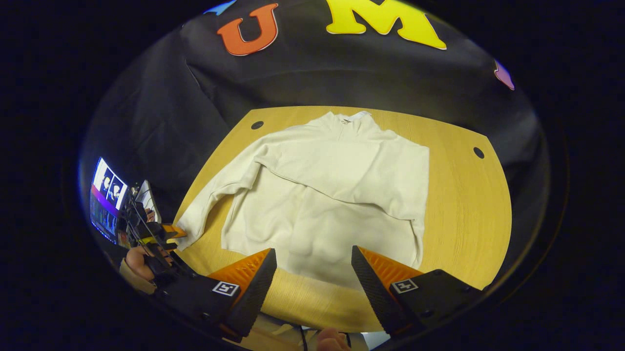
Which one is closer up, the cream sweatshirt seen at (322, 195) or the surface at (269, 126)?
the cream sweatshirt seen at (322, 195)

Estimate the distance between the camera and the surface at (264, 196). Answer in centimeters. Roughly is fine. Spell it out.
thirty-six centimetres

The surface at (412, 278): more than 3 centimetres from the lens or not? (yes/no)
yes

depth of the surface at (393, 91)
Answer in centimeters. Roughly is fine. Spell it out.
forty centimetres

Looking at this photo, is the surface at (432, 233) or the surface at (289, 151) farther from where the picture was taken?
the surface at (289, 151)

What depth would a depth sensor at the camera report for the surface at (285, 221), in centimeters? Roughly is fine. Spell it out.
thirty centimetres

